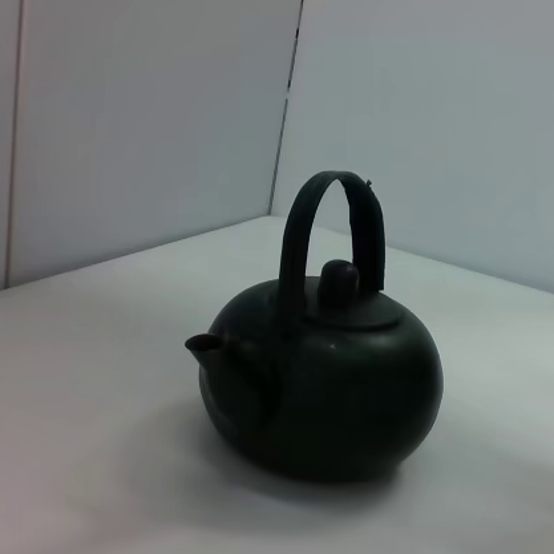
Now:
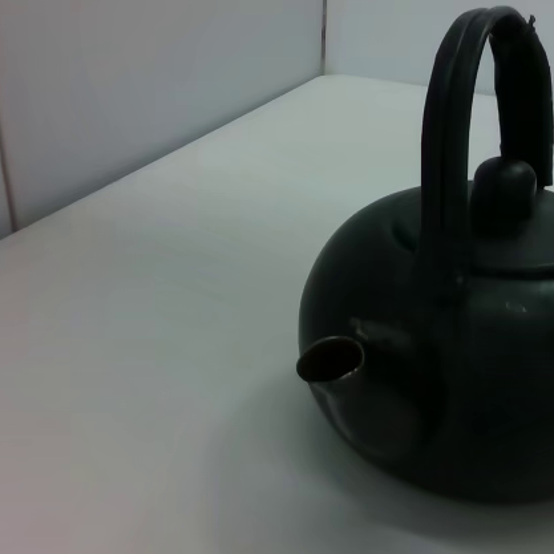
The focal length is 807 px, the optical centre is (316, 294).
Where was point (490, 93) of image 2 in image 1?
[399, 244]
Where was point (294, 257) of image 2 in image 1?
hidden
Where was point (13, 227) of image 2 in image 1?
[6, 285]
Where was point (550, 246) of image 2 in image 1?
[361, 315]
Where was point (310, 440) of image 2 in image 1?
[199, 437]
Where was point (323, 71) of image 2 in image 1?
[269, 212]
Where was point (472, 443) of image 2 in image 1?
[294, 426]
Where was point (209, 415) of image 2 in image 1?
[132, 415]
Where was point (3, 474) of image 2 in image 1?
out of view
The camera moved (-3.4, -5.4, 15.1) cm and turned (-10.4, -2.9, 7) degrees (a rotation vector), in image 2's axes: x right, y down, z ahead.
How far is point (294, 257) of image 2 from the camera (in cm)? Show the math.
In image 1: hidden, so can't triangulate
Depth by eye ~ 44.7 cm
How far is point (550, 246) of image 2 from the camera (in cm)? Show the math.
In image 1: (361, 315)
Lens distortion: small
Without the rotation = (361, 315) rotated by (10.4, 2.9, -7) degrees = (396, 159)
Shift in x = 396 - 550 = -154 px
Pixels from centre = 396 - 316 = 80 px
Depth = (focal length * move right - pixels from centre * move ahead) / shift = (807 * (-3.4) - 80 * 15.1) / (-154) = (-2743.8 - 1208) / (-154) = -3951.8 / (-154) = 25.7 cm
